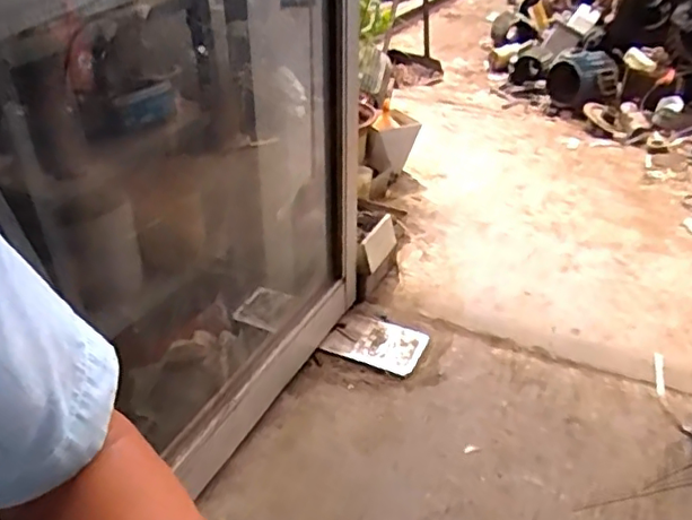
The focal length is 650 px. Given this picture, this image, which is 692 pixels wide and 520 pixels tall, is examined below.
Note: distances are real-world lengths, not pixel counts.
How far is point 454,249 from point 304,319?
22.52 inches

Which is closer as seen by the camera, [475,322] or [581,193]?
[475,322]

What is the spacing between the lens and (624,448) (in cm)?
107.4

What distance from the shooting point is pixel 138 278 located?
916 mm

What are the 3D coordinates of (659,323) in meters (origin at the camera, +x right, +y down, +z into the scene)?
(0.650, 0.132, 1.335)

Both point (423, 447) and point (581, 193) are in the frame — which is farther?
point (581, 193)

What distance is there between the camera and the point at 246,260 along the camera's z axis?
4.142ft

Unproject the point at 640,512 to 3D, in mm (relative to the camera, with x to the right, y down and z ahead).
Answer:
(439, 376, 962)

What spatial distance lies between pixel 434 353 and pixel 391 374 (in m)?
0.114

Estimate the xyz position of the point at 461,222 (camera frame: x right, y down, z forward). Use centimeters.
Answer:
(30.7, -10.1, 172.0)

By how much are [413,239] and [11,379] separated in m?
1.432

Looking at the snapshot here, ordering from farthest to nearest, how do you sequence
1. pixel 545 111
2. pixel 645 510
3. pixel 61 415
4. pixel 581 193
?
pixel 545 111
pixel 581 193
pixel 645 510
pixel 61 415

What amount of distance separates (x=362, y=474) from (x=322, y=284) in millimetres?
435

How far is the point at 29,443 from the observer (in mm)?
307

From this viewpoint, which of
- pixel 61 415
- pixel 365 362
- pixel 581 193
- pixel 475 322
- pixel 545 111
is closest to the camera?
pixel 61 415

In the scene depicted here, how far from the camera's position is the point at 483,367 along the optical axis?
1244 millimetres

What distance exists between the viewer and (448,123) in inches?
96.21

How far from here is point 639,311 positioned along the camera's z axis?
54.34 inches

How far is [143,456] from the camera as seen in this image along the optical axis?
1.208ft

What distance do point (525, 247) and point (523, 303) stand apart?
0.260m

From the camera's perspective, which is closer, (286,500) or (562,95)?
(286,500)

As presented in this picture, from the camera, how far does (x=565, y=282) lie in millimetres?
1513

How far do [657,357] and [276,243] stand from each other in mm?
790
